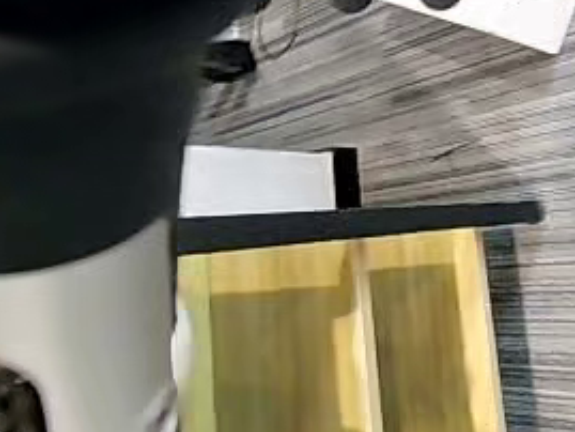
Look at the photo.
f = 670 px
Operator: Hey, which is nearer the camera, the point at x=347, y=75 or the point at x=206, y=225? Return JSON.
Robot: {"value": "point at x=206, y=225"}
Operator: For this image, determine the depth of the point at x=242, y=360. Report lengths in millimeters. Return JSON.
Robot: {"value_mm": 668}
Operator: Determine whether the point at x=405, y=193 is positioned farther from the camera than the point at x=270, y=37. Return JSON.
Robot: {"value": false}
Operator: Please tell me the depth of the point at x=340, y=120 as seen from the camera. Report lengths in millimeters. Return JSON.
Robot: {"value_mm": 972}
Operator: Give the 3D distance separating the point at x=405, y=193 and the point at x=242, y=360. Report lengths in millimeters. Return JSON.
Robot: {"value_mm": 341}
